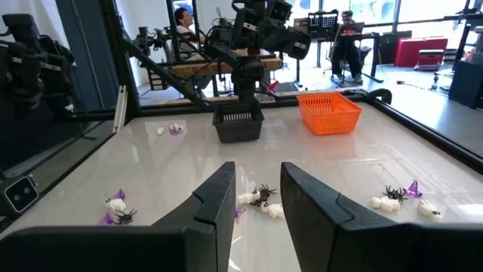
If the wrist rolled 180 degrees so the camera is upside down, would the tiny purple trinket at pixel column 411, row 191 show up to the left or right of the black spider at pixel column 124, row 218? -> left
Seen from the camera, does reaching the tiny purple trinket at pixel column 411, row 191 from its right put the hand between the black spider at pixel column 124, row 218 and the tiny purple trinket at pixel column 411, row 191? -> no
